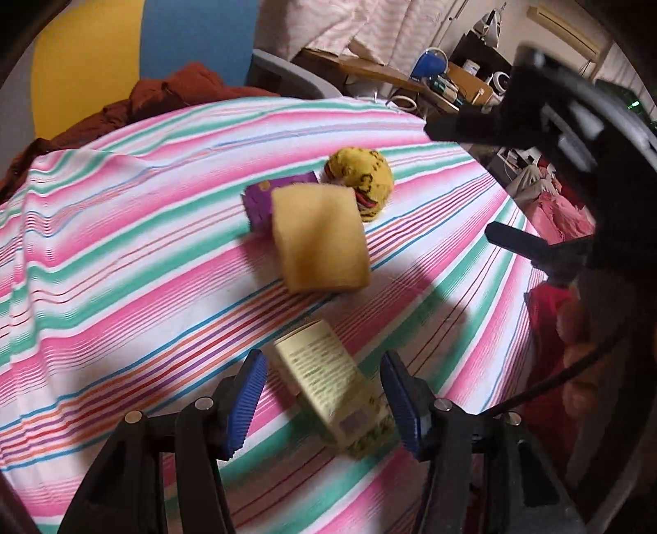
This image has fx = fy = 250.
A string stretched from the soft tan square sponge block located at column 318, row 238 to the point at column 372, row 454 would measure 13.6 cm.
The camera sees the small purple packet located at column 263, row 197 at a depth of 18.1 cm.
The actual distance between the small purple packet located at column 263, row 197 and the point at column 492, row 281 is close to 25.8 cm.
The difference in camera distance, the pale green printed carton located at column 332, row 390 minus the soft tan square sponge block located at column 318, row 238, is -3.1 cm.
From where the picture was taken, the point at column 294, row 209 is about 14.3 cm away.
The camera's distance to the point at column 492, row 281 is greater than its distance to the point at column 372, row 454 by 11.7 cm.
